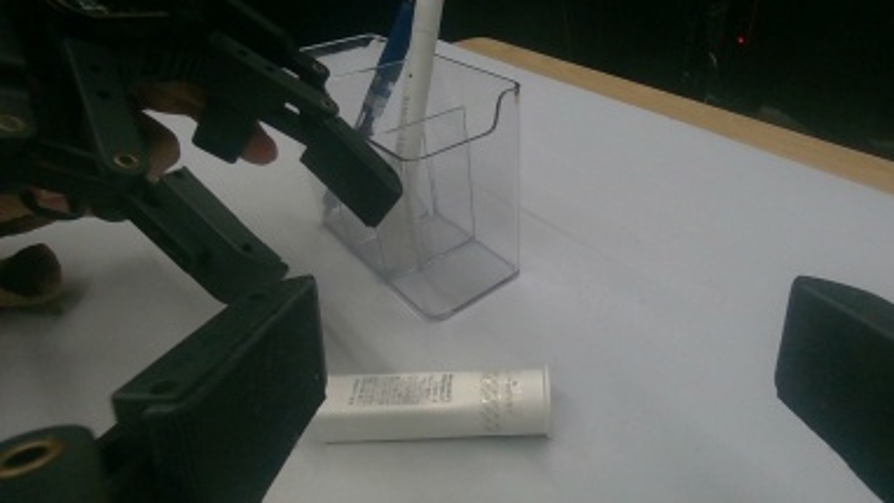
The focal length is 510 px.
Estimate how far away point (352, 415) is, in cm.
18.6
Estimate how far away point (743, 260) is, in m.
0.278
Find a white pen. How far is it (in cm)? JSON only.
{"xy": [420, 54], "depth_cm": 24.6}
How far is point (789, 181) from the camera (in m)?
0.344
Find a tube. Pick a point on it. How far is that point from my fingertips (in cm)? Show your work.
Where the fingertips would meet: pixel (536, 293), depth ≈ 11.2 cm
Tube: pixel (434, 405), depth ≈ 18.4 cm
Forward = object depth − fingertip depth = 18.4 − 11.2 = 7.2 cm
Right of the fingertips ≈ -3.1 cm
Down from the fingertips ≈ 4.5 cm
Distance = √(forward² + right² + down²) = √(7.2² + (-3.1)² + 4.5²) = 9.0 cm
